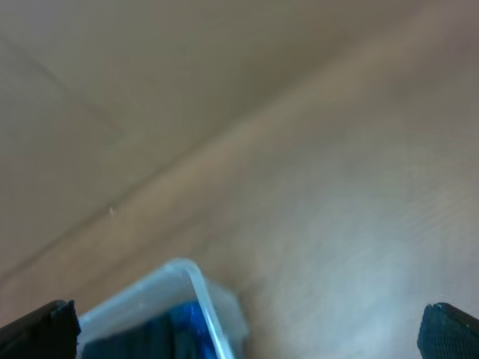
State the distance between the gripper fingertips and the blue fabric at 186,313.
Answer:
I'd put it at 0.357 m.
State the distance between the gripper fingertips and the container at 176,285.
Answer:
I'd put it at 0.366 m.
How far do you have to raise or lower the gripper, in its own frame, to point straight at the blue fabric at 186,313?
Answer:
It's 0.239 m down in the gripper's frame.
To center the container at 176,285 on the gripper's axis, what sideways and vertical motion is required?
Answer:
Move 0.087 m left and 0.218 m down.
